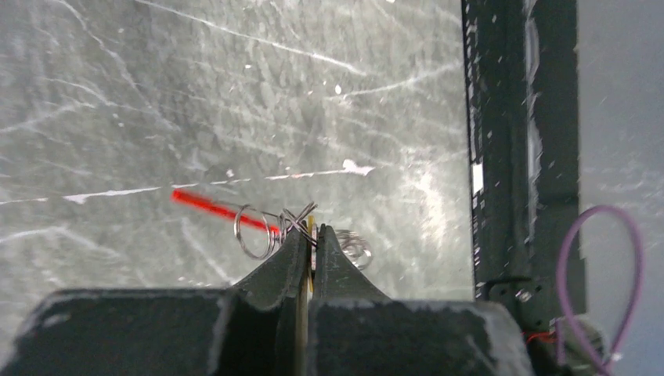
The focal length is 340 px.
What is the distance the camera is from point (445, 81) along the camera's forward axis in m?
0.353

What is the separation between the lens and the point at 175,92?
345 mm

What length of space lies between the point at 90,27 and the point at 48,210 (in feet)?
0.639

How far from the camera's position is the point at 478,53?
1.149ft

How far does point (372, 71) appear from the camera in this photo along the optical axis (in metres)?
0.350

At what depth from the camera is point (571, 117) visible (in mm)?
357

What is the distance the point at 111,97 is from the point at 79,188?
10.2cm

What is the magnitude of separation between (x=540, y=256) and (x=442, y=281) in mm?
112

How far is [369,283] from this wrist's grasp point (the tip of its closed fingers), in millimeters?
68

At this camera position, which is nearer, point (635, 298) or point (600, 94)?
point (600, 94)

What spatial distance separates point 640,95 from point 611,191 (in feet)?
0.349

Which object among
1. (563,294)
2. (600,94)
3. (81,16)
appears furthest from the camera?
(563,294)

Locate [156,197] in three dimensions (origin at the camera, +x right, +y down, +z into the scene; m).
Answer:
(-0.185, 0.007, 0.357)

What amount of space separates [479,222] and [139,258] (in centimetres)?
37.3

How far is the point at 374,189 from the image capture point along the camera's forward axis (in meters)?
0.364

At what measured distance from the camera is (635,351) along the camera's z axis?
15.40 inches

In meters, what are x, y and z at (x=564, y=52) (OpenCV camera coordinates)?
(0.245, -0.144, 0.350)

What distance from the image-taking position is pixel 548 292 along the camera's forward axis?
1.230 feet

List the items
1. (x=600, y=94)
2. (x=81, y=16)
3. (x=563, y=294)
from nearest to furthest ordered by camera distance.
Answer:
(x=81, y=16) → (x=600, y=94) → (x=563, y=294)

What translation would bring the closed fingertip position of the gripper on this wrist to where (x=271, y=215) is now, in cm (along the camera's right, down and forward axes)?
(-5.8, 1.0, 21.4)

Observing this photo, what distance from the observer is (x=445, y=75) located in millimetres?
353

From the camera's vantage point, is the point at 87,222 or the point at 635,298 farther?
the point at 635,298

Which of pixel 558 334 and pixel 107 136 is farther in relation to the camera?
pixel 558 334

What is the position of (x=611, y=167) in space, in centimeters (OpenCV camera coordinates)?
(30.8, -2.5, 36.6)

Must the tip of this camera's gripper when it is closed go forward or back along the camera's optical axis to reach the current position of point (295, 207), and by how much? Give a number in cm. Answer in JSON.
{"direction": "forward", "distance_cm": 21.3}

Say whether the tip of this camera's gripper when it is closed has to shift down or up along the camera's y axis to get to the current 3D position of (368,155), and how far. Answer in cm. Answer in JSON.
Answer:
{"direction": "up", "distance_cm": 5.4}

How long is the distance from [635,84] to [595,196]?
125 millimetres
